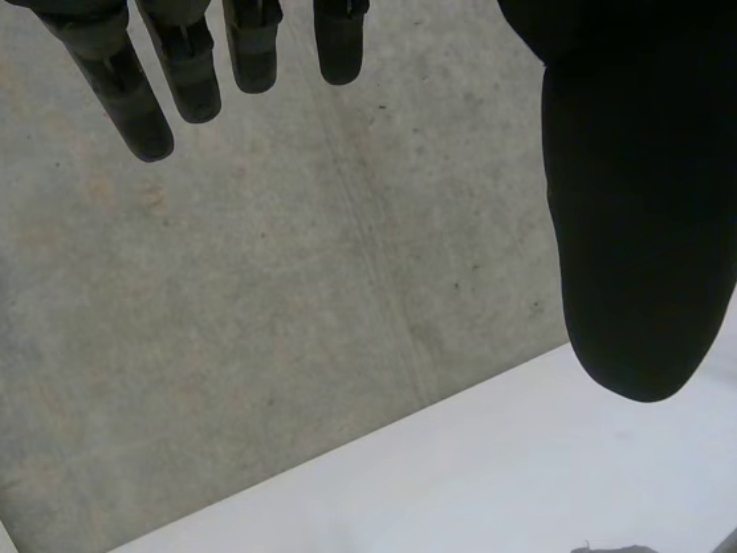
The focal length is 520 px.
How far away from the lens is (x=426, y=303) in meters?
0.757

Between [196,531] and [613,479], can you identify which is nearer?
[613,479]

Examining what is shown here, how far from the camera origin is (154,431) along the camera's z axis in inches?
26.73

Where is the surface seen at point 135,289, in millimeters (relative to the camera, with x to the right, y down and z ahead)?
(-296, 17, 656)

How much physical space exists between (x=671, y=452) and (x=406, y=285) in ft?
1.235

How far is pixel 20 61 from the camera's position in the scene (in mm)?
597

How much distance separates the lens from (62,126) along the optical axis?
24.24 inches

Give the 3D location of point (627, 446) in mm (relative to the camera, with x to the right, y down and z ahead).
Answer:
(266, 174, 533)

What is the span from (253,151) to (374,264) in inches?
8.72

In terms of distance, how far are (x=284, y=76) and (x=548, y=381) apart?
54.2 cm

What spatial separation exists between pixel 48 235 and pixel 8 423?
242 mm

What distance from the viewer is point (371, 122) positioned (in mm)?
711

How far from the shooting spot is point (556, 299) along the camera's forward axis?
813mm

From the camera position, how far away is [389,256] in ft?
2.415

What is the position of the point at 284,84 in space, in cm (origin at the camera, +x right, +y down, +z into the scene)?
(-11.0, -25.0, 67.6)

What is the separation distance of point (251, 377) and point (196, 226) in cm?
21.5

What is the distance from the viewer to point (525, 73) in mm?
760

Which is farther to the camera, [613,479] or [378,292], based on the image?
[378,292]

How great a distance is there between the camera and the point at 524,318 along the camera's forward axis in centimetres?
80.0

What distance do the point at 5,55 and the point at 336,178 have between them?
0.412 metres
